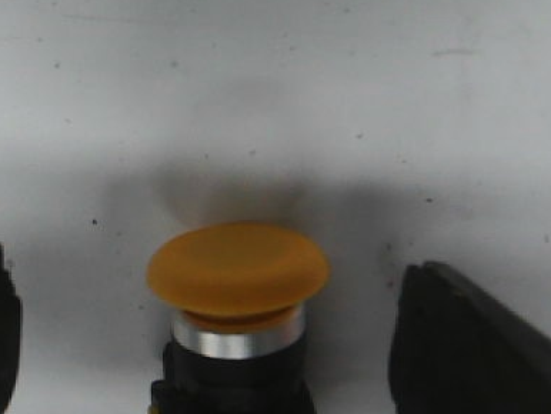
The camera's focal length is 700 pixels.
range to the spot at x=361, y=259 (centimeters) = 17
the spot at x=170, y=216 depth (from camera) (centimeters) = 17
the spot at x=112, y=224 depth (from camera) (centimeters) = 17
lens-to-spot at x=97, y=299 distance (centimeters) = 17
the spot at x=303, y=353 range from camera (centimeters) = 16
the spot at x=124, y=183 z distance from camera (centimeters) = 16
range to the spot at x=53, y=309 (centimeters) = 17
